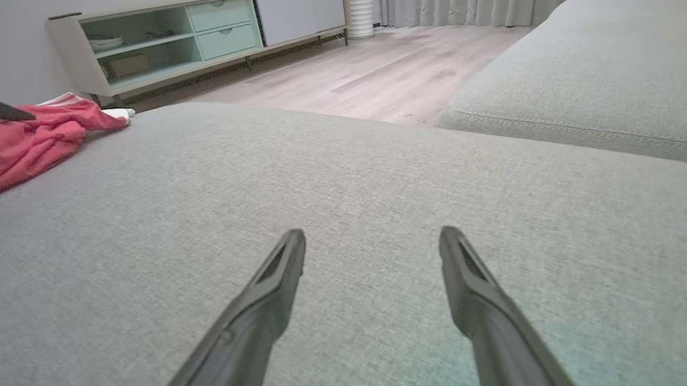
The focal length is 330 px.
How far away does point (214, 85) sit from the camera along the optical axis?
2233 millimetres

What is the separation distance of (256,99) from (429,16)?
244.1 cm

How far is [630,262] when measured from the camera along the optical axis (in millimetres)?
139

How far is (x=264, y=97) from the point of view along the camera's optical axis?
1889 mm

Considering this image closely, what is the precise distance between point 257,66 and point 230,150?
99.50 inches

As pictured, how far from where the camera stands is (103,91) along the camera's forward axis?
1703mm

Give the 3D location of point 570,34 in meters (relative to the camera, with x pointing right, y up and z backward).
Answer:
(0.470, 0.330, -0.665)

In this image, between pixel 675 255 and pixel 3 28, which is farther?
pixel 3 28

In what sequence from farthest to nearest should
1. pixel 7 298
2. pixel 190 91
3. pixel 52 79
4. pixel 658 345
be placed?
pixel 190 91, pixel 52 79, pixel 7 298, pixel 658 345

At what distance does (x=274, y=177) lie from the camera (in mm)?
250

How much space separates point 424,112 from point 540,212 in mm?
1299

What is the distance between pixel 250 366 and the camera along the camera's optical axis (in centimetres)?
6.9

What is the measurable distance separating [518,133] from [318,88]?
1.613m

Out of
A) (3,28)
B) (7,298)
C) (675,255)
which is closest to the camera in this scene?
(675,255)

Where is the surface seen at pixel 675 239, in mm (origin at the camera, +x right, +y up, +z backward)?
(163, -22, -147)

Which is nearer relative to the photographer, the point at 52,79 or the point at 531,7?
the point at 52,79

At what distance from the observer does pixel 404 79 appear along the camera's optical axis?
1852 millimetres

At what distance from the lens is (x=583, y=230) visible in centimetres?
16.0

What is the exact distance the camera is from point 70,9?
173.3cm

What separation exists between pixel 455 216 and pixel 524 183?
6.1cm

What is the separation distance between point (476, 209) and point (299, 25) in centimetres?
260.1

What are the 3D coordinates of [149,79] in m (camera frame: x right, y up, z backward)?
(-1.022, 0.595, -1.835)
